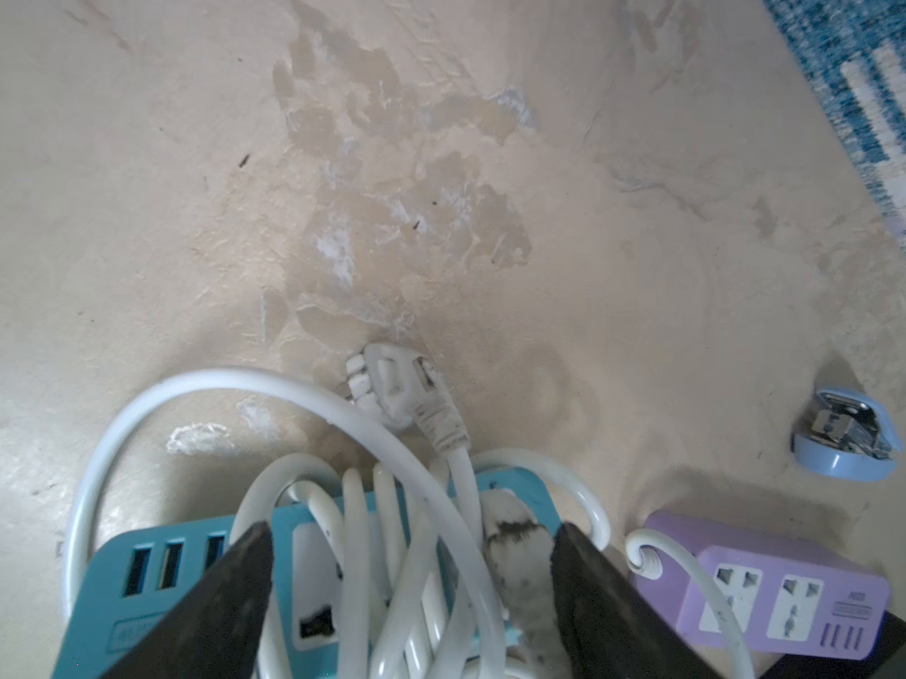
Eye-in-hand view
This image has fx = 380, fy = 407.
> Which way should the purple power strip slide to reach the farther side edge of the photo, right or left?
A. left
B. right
A.
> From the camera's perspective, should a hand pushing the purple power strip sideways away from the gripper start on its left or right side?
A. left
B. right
A.
